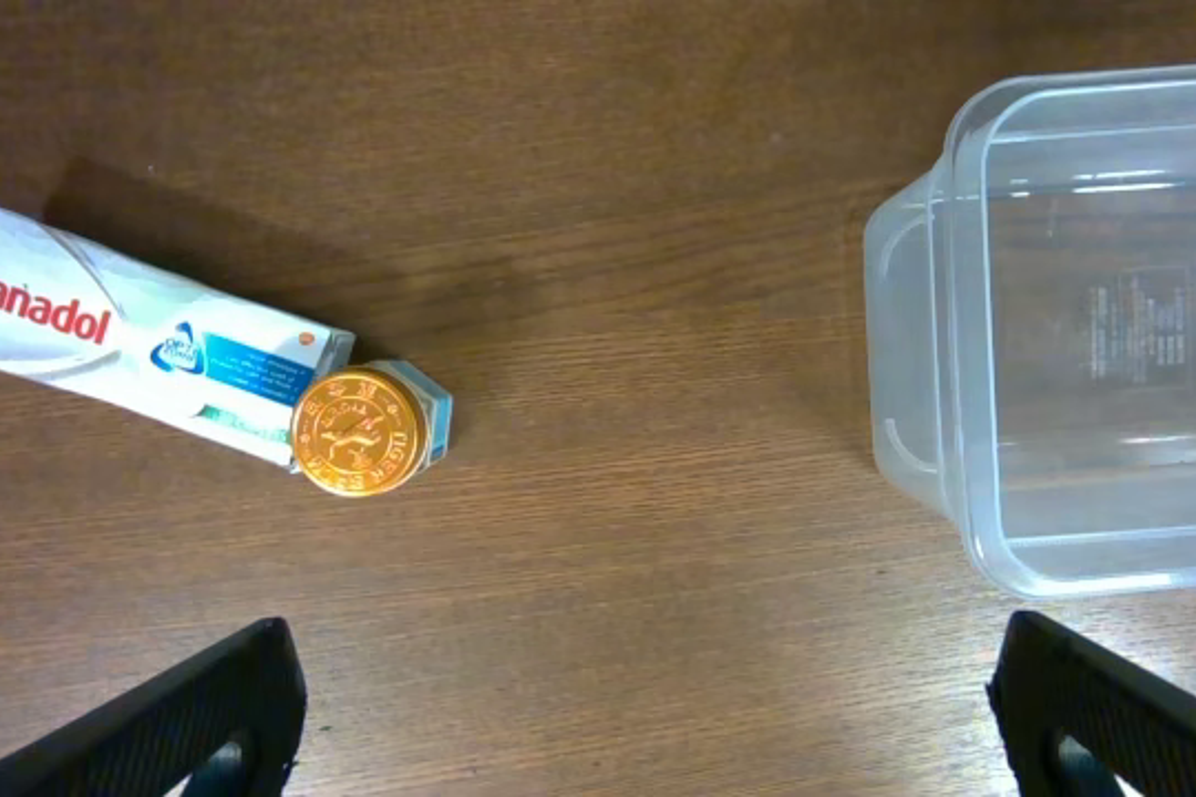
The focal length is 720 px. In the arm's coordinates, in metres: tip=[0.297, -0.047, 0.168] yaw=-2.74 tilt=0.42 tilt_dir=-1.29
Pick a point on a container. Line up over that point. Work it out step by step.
Container: at (1112, 257)
Spot straight below the gripper: (629, 472)
Error right in the image: about 0.191 m
Error up in the image: about 0.085 m
Image right, in the arm's axes = (cos(yaw), sin(yaw)) = (cos(-2.74), sin(-2.74)) = (-0.920, -0.391)
Image up, in the arm's axes = (-sin(yaw), cos(yaw)) = (0.391, -0.920)
Move = error right * image right + error up * image up = 0.191 * (-0.920, -0.391) + 0.085 * (0.391, -0.920) = (-0.142, -0.153) m
New position = tip + move = (0.297, -0.047) + (-0.142, -0.153) = (0.155, -0.200) m
Distance to move = sqrt((-0.142)^2 + (-0.153)^2) = 0.209 m
Lined up already (within 0.02 m)? 0.209 >= 0.02, so no
